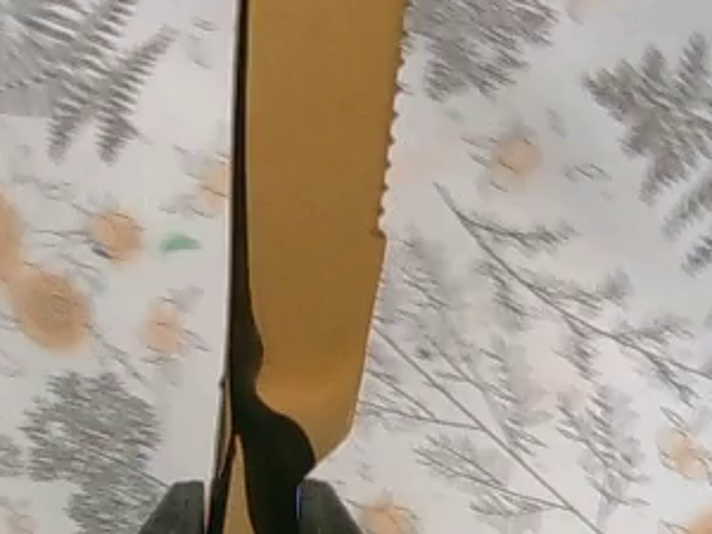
How far is the spot at (x=580, y=361) from where the picture was taken? -> Looks like 306 mm.
The spot at (x=48, y=155) is how far from the camera? -> 320 mm from the camera.
Compute the depth of the spot at (x=145, y=352) in camera coordinates. -> The camera is 329 mm from the spot at (x=145, y=352).
Let me check the distance from the spot at (x=613, y=295) to the spot at (x=537, y=51). -> About 78 mm apart.
Of the two, the spot at (x=15, y=364) and the spot at (x=537, y=51), which one is farther back? -> The spot at (x=15, y=364), by depth.
What's the distance between the spot at (x=15, y=364) and the spot at (x=580, y=361)? -> About 202 mm, straight-line.
Estimate the true distance between the spot at (x=48, y=155) and the spot at (x=145, y=352). -> Looks like 76 mm.
depth of the spot at (x=224, y=281) -> Depth: 320 mm.
